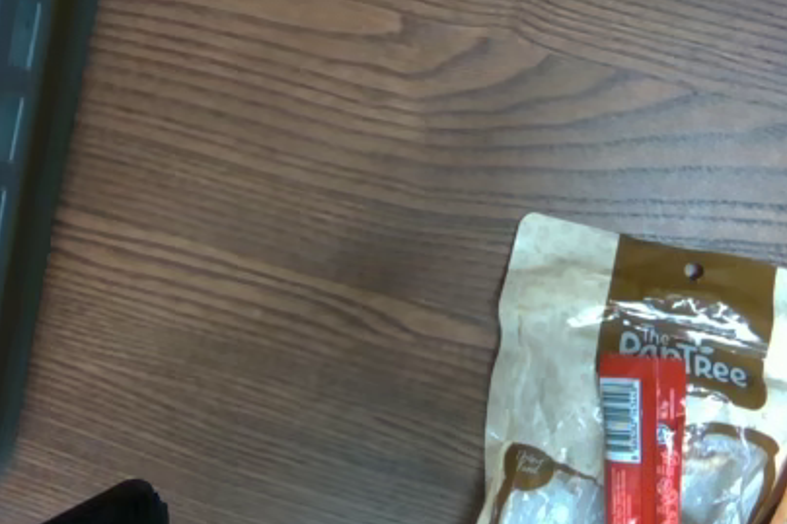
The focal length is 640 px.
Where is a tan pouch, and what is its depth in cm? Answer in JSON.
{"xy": [606, 293], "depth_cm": 26.5}
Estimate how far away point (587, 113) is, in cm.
27.5
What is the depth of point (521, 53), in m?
0.274
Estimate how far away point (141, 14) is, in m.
0.282
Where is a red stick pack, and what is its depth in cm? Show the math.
Pixel: (639, 380)
Edges: (606, 498), (678, 498)
Size in the image = 678 - 606 = 72 px
Real size ~ 2.8 cm
Depth = focal length * real size / size in the image = 640 * 2.8 / 72 = 24.9 cm
